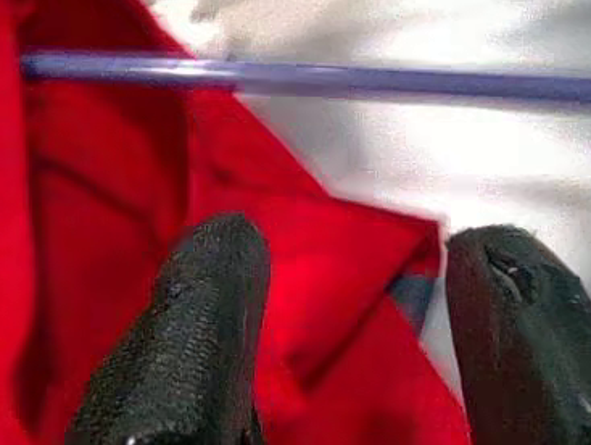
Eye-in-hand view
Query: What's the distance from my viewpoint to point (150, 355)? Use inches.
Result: 2.6
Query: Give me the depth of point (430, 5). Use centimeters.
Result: 25.4
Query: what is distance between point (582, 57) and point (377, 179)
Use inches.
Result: 3.0
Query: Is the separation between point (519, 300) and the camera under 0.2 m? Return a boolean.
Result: True
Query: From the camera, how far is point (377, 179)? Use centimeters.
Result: 21.3
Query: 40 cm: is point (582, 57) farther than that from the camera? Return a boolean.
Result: False
